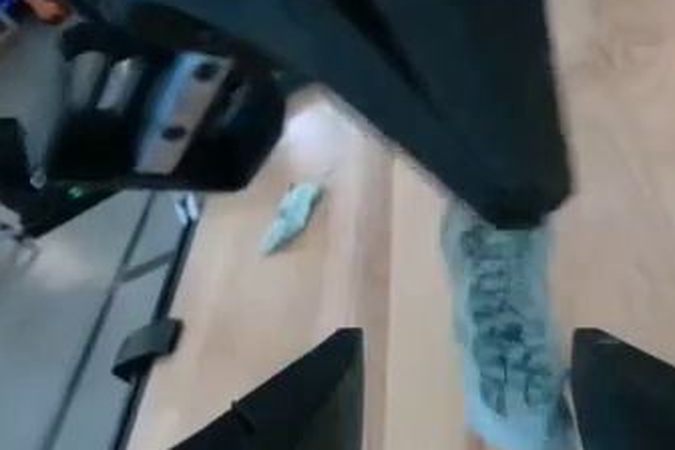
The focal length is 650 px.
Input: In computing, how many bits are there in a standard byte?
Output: Eight bits
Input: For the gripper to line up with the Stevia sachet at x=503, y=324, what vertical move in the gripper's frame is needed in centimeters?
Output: 0.8 centimeters up
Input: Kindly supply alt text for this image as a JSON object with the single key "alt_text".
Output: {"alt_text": "Blurred close-up of black gripper parts above a light tabletop with two pale green packet-like items."}
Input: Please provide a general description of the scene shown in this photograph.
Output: The photograph shows a close, somewhat blurred view of a light wooden surface, with dark mechanical parts extending into the frame. Two pale green, packet-like items lie on the surface, and the nearer one bears dark markings. A grey area is visible beyond the edge of the surface on the left.
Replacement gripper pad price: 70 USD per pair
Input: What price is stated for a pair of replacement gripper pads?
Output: 70 USD
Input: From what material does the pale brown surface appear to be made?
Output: The surface appears to be made of wood or a wood-effect laminate.
